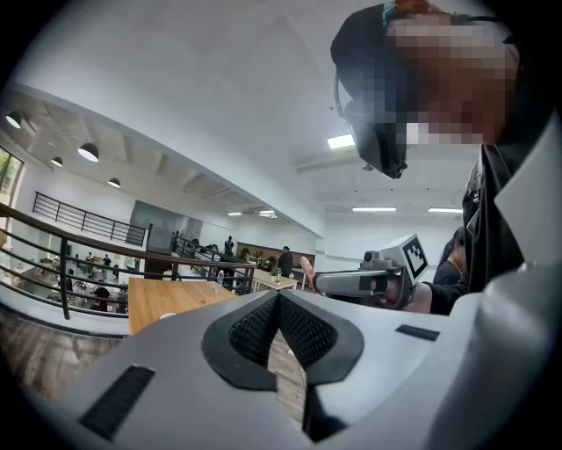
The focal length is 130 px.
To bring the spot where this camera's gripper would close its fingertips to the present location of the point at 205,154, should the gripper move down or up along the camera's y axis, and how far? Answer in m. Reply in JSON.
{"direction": "up", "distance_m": 0.929}

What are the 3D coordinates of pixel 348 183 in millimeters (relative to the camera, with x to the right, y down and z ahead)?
(1835, -1110, 3232)

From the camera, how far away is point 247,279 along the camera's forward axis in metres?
2.143

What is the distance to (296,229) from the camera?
567.6 cm

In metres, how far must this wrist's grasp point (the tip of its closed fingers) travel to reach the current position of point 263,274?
2.742

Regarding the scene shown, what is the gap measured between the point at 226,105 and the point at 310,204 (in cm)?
309.9

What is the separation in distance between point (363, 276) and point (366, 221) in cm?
503.3

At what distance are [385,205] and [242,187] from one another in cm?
426.2

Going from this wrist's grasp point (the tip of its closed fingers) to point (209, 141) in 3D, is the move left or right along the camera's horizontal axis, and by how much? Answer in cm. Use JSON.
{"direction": "left", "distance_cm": 91.2}

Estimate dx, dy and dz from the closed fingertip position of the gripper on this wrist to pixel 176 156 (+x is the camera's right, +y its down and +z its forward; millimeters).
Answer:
(-1193, -840, 1102)

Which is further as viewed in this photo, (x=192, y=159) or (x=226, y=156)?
(x=226, y=156)

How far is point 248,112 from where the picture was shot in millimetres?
1887

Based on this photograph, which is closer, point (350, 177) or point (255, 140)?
point (255, 140)

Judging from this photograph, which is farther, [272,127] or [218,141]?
[272,127]

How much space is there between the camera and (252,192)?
2.037m

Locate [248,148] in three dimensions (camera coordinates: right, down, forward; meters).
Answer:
(-0.512, -1.240, 1.968)

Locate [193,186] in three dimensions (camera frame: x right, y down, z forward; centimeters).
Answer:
(-385.9, -171.2, 525.7)

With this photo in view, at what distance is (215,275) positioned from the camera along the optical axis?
114.96 inches

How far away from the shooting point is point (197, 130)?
4.217 feet

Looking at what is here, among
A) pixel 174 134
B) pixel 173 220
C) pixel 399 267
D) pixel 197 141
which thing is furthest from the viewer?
pixel 173 220

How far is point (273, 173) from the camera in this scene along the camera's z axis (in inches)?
98.22

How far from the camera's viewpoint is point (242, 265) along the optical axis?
6.618 feet

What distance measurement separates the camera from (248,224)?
6.941 meters

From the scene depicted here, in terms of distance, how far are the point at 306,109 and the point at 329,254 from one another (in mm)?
4305

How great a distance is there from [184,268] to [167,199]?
140.29 inches

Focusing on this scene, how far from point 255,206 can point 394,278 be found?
242.62 inches

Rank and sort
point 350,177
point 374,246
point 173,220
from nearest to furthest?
point 350,177 → point 374,246 → point 173,220
